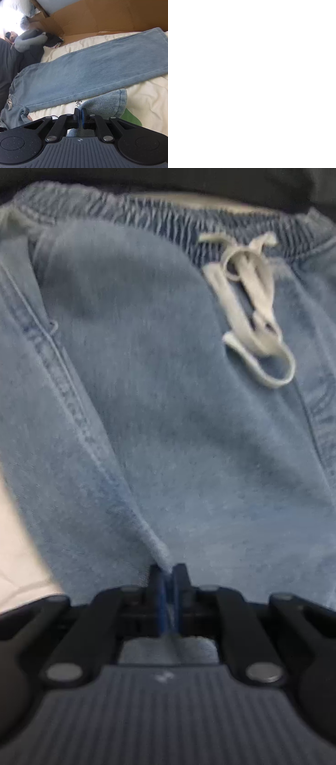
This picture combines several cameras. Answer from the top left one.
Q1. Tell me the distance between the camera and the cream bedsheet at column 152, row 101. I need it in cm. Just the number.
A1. 19.2

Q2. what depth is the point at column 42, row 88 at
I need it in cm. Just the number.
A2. 40.8

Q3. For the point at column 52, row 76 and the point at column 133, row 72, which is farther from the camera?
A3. point at column 52, row 76

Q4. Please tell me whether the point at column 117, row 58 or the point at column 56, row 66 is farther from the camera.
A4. point at column 56, row 66

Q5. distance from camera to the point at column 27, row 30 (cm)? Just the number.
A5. 64.2

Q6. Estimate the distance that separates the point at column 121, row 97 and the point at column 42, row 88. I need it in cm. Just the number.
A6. 36.0

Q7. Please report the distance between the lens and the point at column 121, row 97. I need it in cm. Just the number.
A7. 14.5

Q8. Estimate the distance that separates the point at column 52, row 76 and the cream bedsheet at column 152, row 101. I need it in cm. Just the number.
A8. 39.9

